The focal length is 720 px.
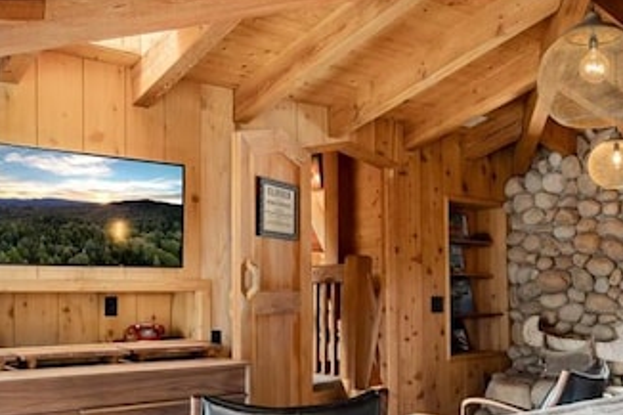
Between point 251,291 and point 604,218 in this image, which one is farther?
point 604,218

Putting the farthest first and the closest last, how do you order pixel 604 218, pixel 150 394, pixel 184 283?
pixel 604 218, pixel 184 283, pixel 150 394

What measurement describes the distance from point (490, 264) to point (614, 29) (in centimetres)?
381

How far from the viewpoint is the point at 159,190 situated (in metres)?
4.46

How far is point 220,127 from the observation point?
4.78 m

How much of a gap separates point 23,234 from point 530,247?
150 inches

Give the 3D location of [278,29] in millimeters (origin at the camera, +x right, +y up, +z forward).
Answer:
(-171, 981, 4136)

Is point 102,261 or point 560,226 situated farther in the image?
point 560,226

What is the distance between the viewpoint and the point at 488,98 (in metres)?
4.80

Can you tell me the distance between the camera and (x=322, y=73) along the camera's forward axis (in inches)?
186

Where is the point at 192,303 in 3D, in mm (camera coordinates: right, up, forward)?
(-730, -603, 4580)

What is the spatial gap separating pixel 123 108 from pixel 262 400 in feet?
6.18

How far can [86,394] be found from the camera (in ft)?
11.7

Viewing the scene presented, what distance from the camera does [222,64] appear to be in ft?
14.7

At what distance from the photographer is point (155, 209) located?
4429 mm

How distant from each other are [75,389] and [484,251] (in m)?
3.89

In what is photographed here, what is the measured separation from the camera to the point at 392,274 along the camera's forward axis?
17.9 feet

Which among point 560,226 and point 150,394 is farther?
point 560,226

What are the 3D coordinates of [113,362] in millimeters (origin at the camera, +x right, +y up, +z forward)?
(-1040, -833, 3954)

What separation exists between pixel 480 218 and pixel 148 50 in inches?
132

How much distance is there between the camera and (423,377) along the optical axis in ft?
18.1

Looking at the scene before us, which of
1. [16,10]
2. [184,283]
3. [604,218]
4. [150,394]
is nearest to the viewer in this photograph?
[16,10]

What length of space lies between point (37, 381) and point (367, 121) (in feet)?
8.80
